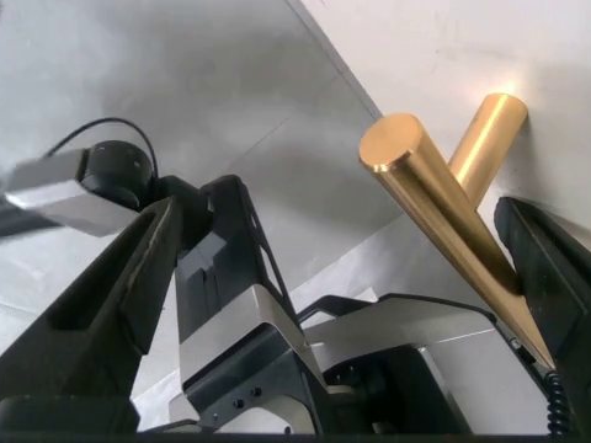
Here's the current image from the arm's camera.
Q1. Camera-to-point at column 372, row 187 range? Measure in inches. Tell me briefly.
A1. About 32.6 inches from the camera.

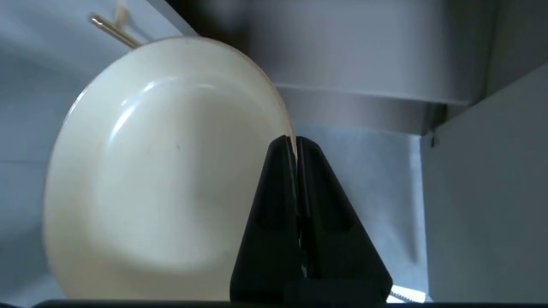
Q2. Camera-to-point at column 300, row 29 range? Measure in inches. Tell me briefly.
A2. About 20.6 inches from the camera.

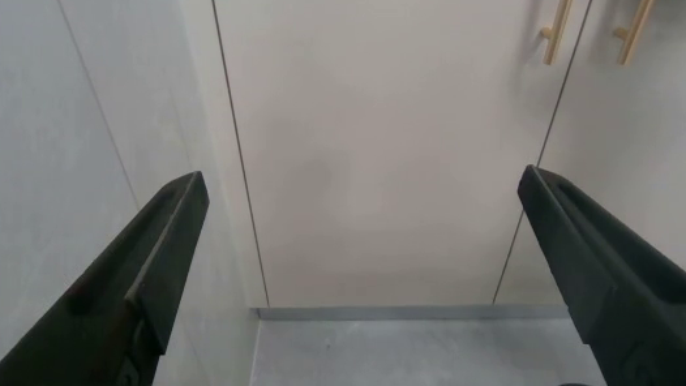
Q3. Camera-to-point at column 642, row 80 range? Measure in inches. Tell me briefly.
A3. About 19.9 inches from the camera.

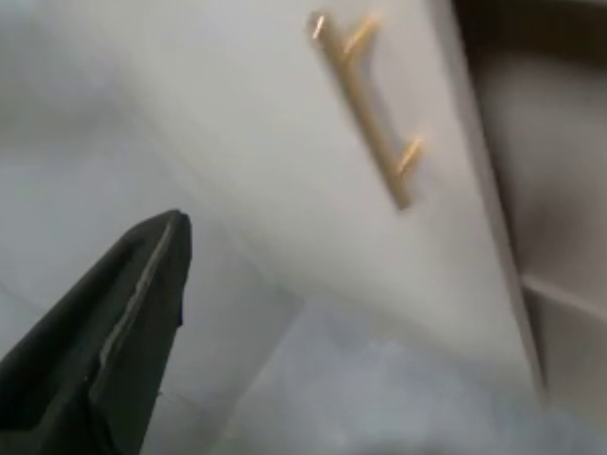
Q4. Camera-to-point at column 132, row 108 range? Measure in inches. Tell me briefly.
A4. About 26.9 inches from the camera.

